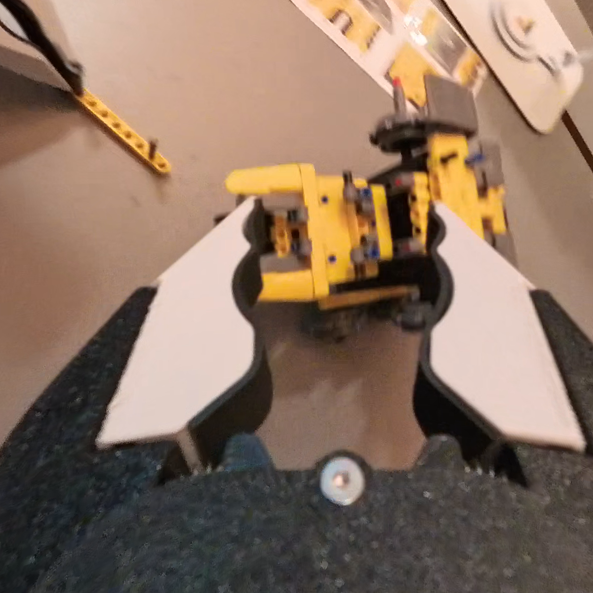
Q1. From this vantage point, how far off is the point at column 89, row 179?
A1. Estimated at 22.7 centimeters.

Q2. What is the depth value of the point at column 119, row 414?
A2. Approximately 7.3 centimeters.

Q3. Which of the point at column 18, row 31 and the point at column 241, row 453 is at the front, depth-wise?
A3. It's the point at column 241, row 453.

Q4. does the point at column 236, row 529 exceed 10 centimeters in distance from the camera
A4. nope

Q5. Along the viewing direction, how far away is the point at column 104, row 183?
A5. Approximately 22.9 centimeters.

